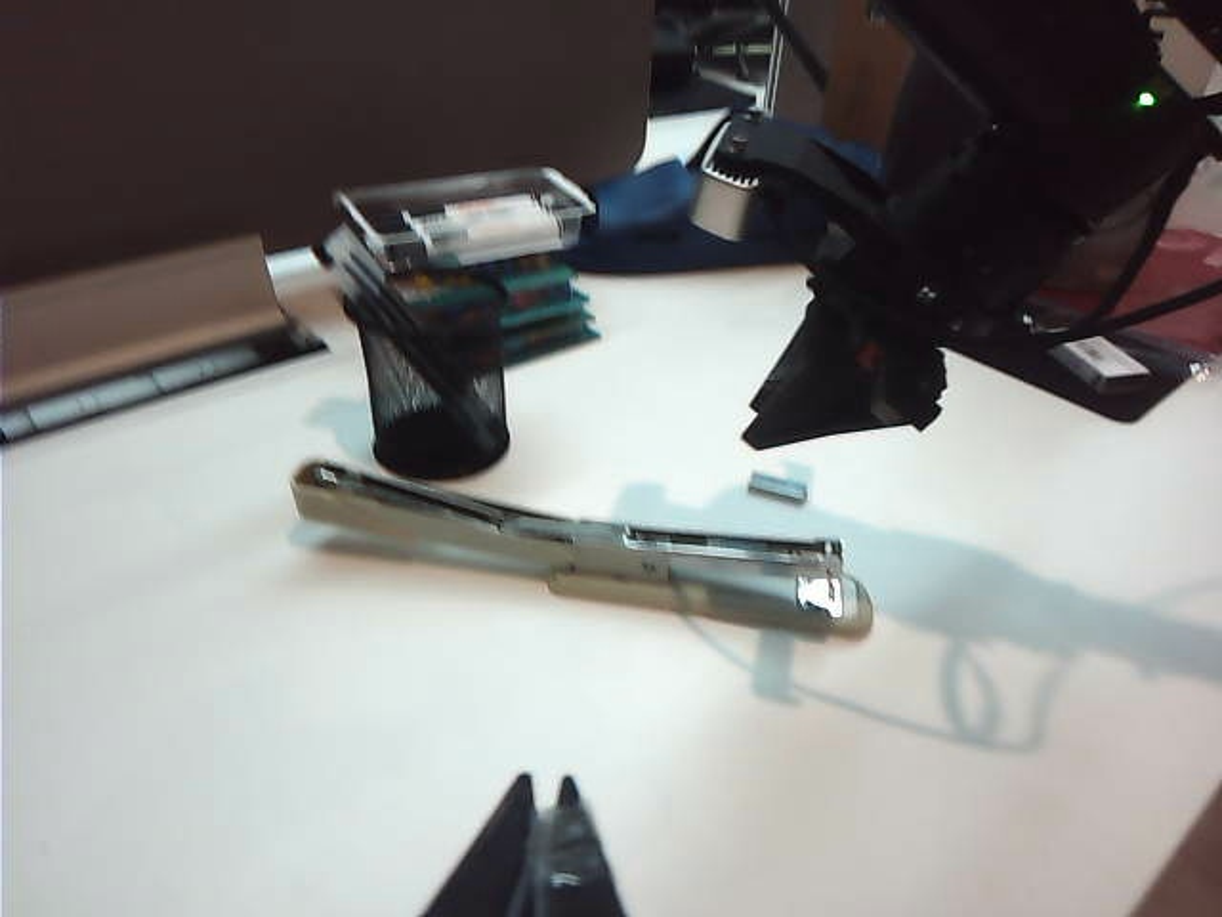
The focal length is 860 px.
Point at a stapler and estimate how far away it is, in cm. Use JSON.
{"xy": [571, 543], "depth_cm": 43.1}
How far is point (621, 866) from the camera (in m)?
0.325
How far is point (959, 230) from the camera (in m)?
0.313
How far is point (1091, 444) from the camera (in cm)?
57.2
